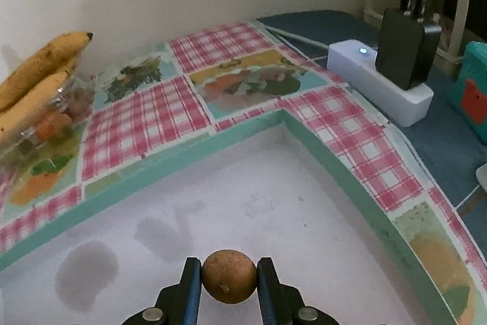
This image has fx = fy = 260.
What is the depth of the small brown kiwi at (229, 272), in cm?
12.0
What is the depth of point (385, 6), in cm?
31.1
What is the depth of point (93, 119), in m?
0.267
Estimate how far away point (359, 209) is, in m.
0.135
